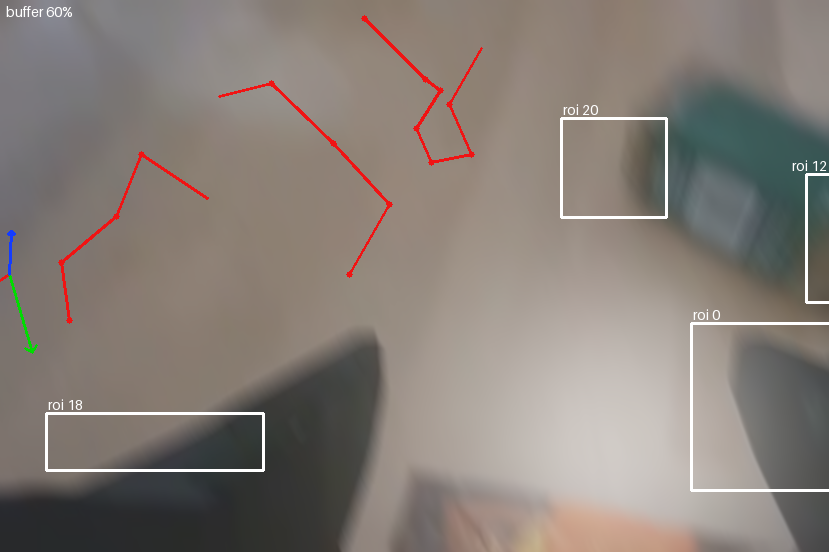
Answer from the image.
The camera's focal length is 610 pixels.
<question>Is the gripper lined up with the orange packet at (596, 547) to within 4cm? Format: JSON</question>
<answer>{"result": false}</answer>
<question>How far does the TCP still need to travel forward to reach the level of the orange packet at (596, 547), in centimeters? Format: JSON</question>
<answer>{"result_cm": 2.8}</answer>
